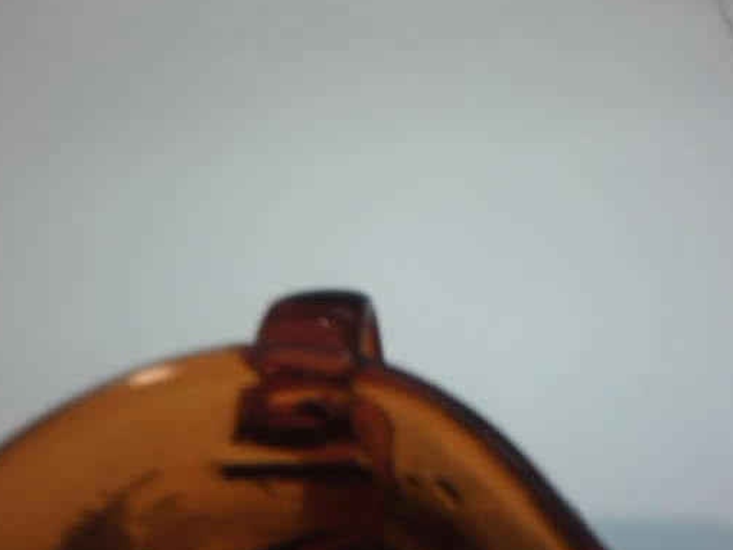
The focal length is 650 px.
Does the camera see the spot at column 489, row 416 at a greater distance than the spot at column 124, row 126? Answer yes or no.
No.

Check if the spot at column 473, row 71 is closer to camera than the spot at column 712, row 348. Answer yes or no.
No.

Looking at this photo, is the spot at column 139, row 155 or the spot at column 674, row 352 farther from where the picture was taken?
The spot at column 139, row 155.

